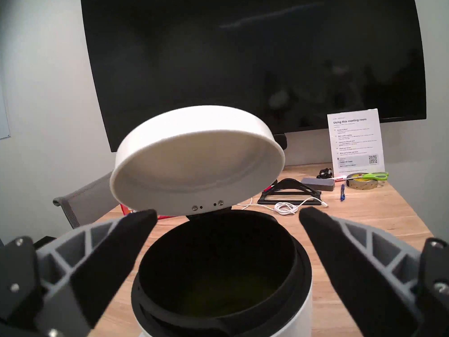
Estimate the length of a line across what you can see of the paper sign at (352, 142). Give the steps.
True span ≈ 21.5 cm
Edges: (330, 145), (381, 140)
Span in the image = √((381 − 330)² + (145 − 140)²) = 51 px
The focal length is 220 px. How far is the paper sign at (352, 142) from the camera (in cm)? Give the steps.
Depth = focal length × true span ÷ span in the image = 220 × 21.5 ÷ 51 = 92.7 cm
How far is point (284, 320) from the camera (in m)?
0.137
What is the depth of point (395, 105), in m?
0.847
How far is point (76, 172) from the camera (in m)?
1.639
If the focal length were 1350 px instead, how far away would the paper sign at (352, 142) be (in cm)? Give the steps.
Depth = focal length × true span ÷ span in the image = 1350 × 21.5 ÷ 51 = 569.1 cm
